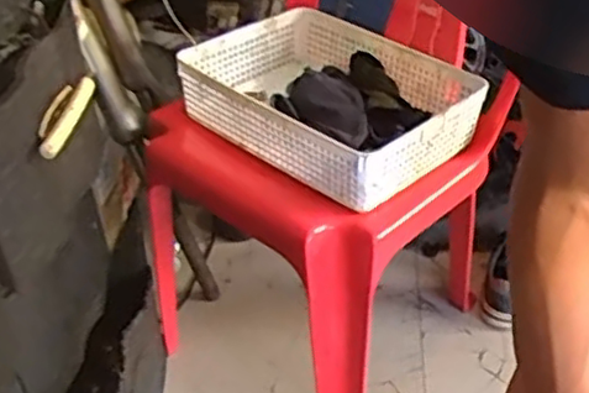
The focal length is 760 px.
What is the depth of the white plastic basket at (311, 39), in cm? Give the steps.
Endpoints: (181, 50), (450, 160)
True span ≈ 37.2 cm
Apparent span = √((450 − 181)² + (160 − 50)²) = 291 px
Depth = focal length × true span / apparent span = 760 × 37.2 / 291 = 97.2 cm
